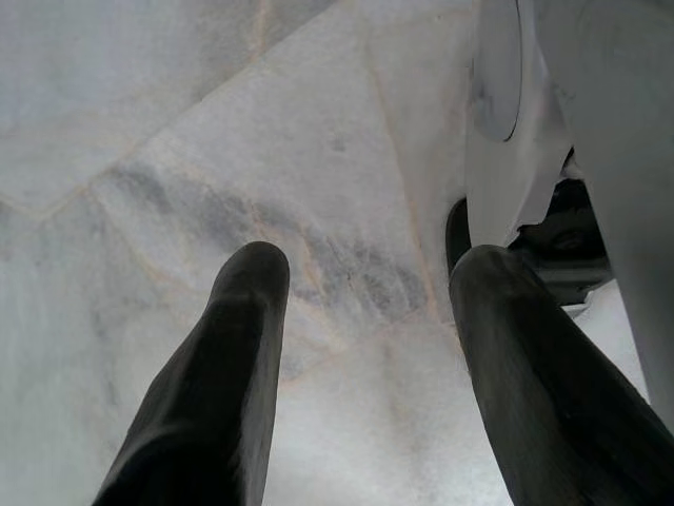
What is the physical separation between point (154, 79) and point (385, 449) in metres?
0.501

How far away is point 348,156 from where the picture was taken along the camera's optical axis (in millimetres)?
472

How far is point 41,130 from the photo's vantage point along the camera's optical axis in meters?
0.509

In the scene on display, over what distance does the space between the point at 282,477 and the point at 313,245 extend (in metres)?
0.276

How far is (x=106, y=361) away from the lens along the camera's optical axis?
51.5 cm

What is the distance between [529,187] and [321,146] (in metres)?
0.297

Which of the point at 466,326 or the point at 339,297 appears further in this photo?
the point at 339,297

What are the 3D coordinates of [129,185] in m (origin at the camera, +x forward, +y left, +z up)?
(0.502, 0.246, 0.080)

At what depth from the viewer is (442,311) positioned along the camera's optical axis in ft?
1.540

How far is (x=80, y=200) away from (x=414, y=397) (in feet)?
1.496

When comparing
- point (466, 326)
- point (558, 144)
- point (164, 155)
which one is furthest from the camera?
point (164, 155)

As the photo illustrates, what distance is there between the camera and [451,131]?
1.488 ft

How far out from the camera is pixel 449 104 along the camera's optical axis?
0.452m

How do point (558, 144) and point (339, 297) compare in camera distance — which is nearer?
point (558, 144)

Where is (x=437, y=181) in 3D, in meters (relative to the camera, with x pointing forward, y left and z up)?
(0.461, -0.109, 0.077)

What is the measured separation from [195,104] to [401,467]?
478mm

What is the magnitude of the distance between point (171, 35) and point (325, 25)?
177 millimetres

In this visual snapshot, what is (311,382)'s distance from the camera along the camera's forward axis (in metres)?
0.491

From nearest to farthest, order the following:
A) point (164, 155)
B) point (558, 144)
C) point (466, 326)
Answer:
point (466, 326), point (558, 144), point (164, 155)

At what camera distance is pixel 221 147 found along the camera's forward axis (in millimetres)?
487

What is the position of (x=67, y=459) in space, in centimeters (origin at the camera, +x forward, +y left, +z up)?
(52.7, 33.4, -25.6)

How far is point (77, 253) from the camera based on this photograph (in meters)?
0.514
